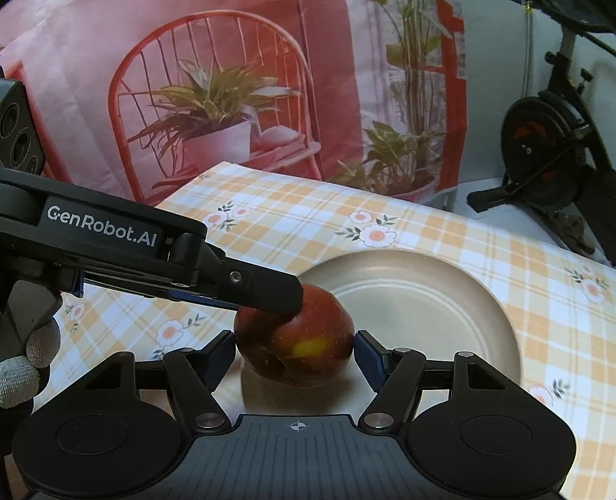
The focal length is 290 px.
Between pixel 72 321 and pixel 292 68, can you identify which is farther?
pixel 292 68

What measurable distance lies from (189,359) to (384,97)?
70.2 centimetres

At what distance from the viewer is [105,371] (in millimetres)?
70

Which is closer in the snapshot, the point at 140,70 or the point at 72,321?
the point at 72,321

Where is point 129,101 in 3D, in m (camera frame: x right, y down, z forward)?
(-0.307, -0.311, 0.401)

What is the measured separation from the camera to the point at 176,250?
0.285 ft

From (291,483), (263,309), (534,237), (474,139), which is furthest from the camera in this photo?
(474,139)

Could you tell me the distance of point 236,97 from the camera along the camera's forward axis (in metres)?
0.478

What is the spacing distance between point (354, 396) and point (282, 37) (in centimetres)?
59.1

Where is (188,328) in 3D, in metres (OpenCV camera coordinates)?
(-0.101, 0.056, 0.256)

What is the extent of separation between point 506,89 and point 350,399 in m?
1.457

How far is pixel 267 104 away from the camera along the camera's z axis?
0.512 meters

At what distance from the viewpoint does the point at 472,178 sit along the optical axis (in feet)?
3.835

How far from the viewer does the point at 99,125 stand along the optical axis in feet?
1.316

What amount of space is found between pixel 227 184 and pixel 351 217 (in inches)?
8.97

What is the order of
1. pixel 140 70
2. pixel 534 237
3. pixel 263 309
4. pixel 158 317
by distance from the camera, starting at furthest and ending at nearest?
pixel 534 237, pixel 140 70, pixel 158 317, pixel 263 309

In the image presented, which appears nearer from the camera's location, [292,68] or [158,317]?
[158,317]

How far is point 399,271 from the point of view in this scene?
0.791ft

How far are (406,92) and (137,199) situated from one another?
0.682m

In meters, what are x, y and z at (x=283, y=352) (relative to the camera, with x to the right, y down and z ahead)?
(-0.006, 0.038, 0.129)

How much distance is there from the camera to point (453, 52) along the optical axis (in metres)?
0.521

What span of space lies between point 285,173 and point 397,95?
1.143 ft

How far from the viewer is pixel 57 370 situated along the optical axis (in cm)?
23.3
